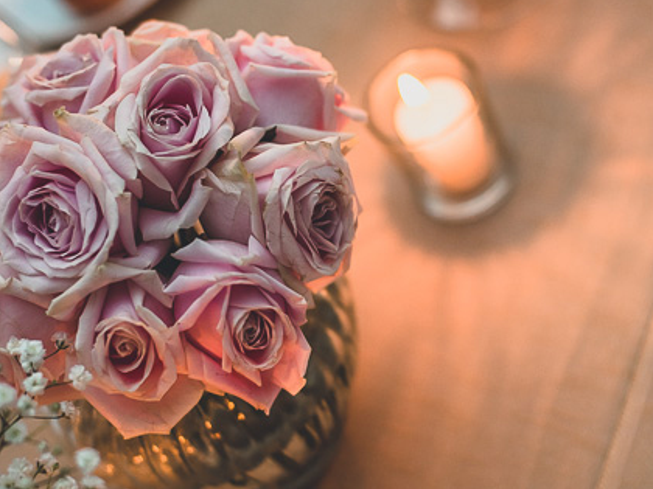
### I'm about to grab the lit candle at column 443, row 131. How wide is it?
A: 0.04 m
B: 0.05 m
A

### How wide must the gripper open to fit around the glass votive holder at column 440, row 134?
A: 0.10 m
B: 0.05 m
B

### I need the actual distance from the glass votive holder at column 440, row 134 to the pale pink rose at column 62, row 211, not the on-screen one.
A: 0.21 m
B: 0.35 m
A

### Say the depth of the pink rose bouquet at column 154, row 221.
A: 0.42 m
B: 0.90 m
A

